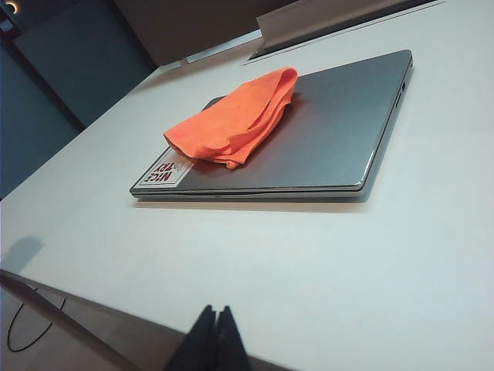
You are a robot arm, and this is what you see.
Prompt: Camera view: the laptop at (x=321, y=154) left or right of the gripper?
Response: Confirmed: right.

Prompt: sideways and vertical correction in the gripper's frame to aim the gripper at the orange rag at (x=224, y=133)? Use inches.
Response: Move the gripper 1.2 in left and 3.4 in down.

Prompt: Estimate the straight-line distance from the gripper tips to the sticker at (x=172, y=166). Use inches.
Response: It's 15.2 in.

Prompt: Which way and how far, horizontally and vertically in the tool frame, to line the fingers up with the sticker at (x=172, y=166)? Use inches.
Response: The in-plane displacement from the gripper axis to the sticker at (x=172, y=166) amounts to 4.1 in left and 5.6 in down.

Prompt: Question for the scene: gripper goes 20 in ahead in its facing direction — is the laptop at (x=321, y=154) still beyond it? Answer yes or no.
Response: No

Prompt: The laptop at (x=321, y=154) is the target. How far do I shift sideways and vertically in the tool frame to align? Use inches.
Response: Aligning the claw with the laptop at (x=321, y=154) in the tool frame takes 2.7 in right and 2.6 in down.

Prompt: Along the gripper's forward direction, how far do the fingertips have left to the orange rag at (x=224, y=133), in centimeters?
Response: Roughly 32.9 cm ahead of the tips.

